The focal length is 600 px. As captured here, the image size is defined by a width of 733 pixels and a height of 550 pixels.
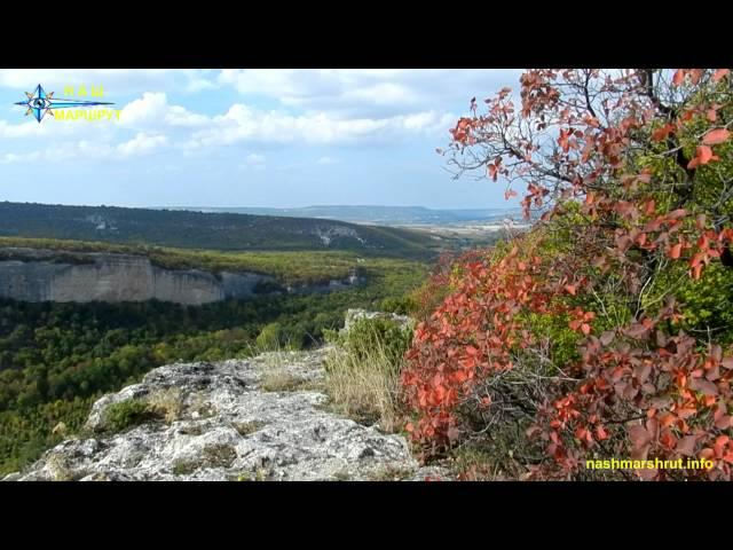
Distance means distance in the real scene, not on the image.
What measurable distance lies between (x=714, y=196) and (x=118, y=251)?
34.0 metres

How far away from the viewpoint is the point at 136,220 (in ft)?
211

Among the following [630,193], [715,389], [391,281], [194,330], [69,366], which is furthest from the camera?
[391,281]

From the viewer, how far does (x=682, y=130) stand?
317 cm

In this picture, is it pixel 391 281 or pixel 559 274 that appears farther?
pixel 391 281

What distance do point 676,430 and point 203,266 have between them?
3608cm

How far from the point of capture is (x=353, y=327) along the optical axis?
7680 mm

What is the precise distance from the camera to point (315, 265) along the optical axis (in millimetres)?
49406

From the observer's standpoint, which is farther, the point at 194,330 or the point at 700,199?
the point at 194,330

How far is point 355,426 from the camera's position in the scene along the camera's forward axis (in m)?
5.32

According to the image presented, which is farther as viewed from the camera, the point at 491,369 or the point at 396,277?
the point at 396,277

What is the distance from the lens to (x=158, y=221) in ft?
215

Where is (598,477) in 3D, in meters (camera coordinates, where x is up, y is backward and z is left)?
(-1.20, -3.53, -1.37)

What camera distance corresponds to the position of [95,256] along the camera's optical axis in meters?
32.6

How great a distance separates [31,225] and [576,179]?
57170 mm

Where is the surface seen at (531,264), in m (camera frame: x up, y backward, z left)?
(0.07, -3.75, -1.04)

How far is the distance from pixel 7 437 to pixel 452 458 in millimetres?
14689

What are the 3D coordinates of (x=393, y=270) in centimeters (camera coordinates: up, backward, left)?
(35, -5222, -235)

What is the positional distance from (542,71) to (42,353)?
78.3 ft

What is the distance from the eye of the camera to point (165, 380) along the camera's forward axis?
285 inches

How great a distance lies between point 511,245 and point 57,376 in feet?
64.1

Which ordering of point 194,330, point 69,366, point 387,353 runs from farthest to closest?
point 194,330, point 69,366, point 387,353

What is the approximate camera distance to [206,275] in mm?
36156
